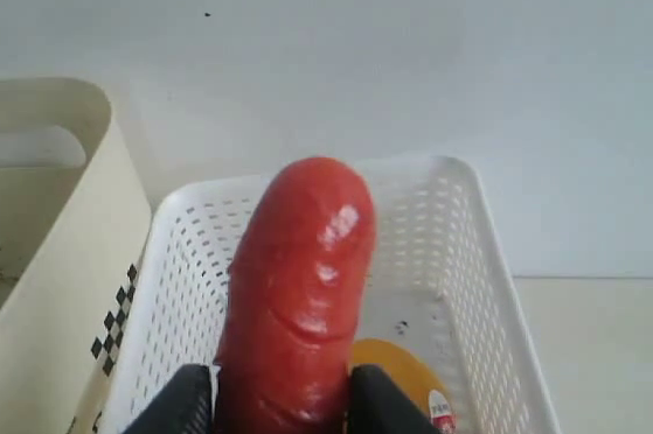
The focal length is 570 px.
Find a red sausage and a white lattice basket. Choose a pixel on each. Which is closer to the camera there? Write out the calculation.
Red sausage: at (297, 306), depth ~ 10.0 cm
White lattice basket: at (466, 293), depth ~ 26.4 cm
Comparison: 10.0 < 26.4
Closer: red sausage
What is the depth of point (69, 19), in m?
0.246
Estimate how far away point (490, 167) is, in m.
0.266
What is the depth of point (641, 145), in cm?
24.4
